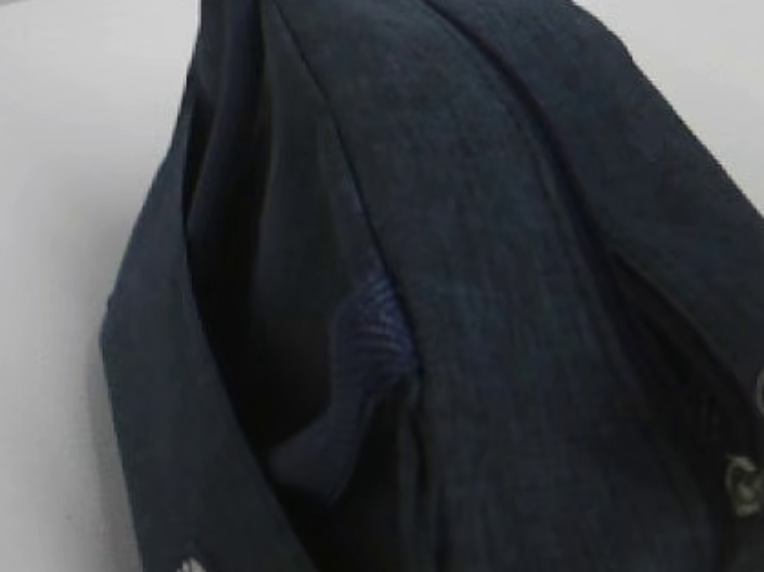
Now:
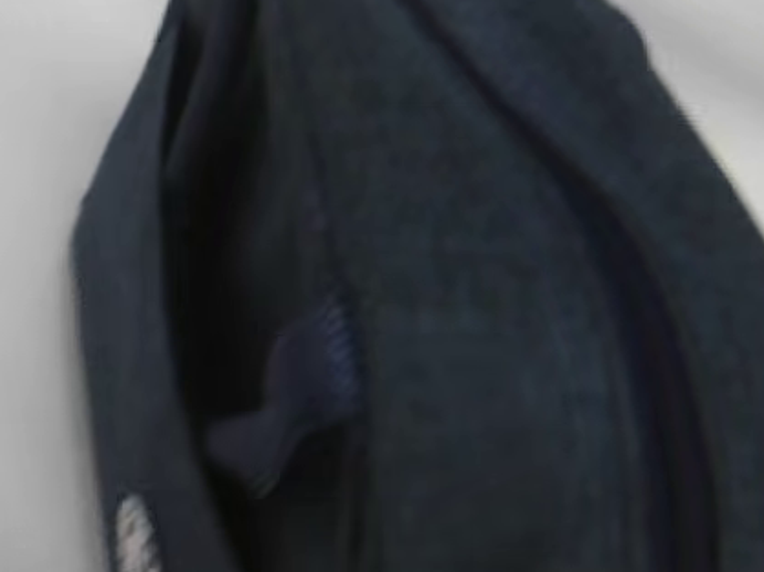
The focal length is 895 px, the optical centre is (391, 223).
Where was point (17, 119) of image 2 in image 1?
out of view
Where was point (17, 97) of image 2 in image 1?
out of view
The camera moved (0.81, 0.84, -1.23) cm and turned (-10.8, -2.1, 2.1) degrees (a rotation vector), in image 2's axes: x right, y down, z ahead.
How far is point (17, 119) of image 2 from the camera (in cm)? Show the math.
Match in image 1: out of view, so can't triangulate
Depth ≈ 37.2 cm
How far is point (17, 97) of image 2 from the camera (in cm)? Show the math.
Match in image 1: out of view, so can't triangulate
Depth ≈ 37.6 cm
